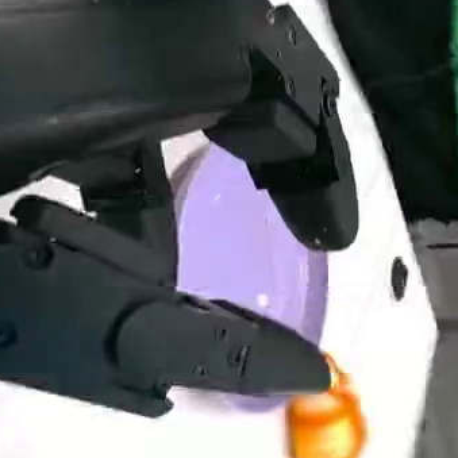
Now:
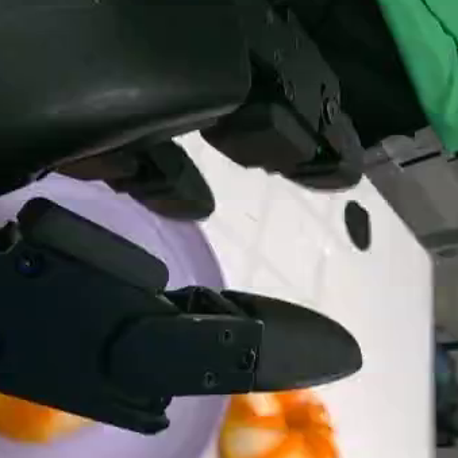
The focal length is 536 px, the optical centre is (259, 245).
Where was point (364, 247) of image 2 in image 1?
[399, 298]
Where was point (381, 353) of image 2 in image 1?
[391, 387]
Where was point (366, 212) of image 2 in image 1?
[406, 268]
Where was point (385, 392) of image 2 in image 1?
[387, 420]
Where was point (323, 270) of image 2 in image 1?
[370, 302]
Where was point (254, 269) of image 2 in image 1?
[332, 279]
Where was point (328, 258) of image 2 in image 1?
[375, 295]
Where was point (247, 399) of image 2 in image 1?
hidden
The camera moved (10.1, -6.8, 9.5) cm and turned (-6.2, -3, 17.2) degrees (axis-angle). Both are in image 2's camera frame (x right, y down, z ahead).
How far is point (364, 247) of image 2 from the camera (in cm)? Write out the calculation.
Same point in image 1: (399, 298)
Lens distortion: small
Without the rotation = (399, 298) rotated by (6.2, 3, -17.2) degrees = (430, 192)
Shift in x = 430 - 364 = 66 px
Pixels from centre = 430 - 259 = 171 px
Depth = (focal length * move right - pixels from centre * move ahead) / shift = (536 * 10.1 - 171 * 9.5) / 66 = (5413.6 - 1624.5) / 66 = 3789.1 / 66 = 57.4 cm
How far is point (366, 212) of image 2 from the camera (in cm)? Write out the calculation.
Same point in image 1: (406, 268)
Lens distortion: small
Without the rotation = (406, 268) rotated by (6.2, 3, -17.2) degrees = (429, 161)
Shift in x = 429 - 366 = 63 px
Pixels from centre = 429 - 259 = 170 px
Depth = (focal length * move right - pixels from centre * move ahead) / shift = (536 * 10.1 - 170 * 9.5) / 63 = (5413.6 - 1615) / 63 = 3798.6 / 63 = 60.3 cm
